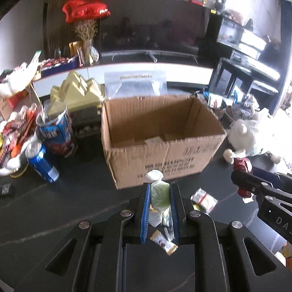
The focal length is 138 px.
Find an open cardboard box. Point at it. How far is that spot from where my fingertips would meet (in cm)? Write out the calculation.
Where the fingertips would meet: at (159, 188), depth ≈ 13.1 cm
Open cardboard box: at (162, 135), depth ≈ 41.7 cm
Ahead = object depth − fingertip depth = 41.7 − 13.1 = 28.6 cm
Right of the fingertips ≈ 0.6 cm
Down from the fingertips ≈ -8.8 cm
Total distance = √(ahead² + right² + down²) = √(28.6² + 0.6² + (-8.8)²) = 29.9 cm
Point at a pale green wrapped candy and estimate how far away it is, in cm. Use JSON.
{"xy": [159, 194], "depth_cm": 11.6}
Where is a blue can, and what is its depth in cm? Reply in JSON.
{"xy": [42, 165], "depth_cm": 23.3}
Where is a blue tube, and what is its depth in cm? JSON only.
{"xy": [57, 132], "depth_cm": 26.5}
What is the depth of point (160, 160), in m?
0.256
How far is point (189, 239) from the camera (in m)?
0.066
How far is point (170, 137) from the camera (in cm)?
42.1
